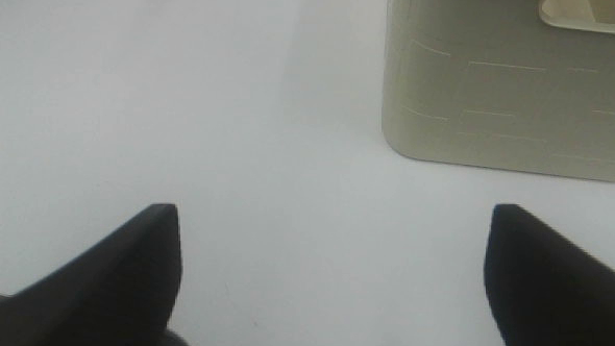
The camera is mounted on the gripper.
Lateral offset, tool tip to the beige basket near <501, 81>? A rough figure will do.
11 centimetres to the right
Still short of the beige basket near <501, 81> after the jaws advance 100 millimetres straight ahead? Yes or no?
Yes
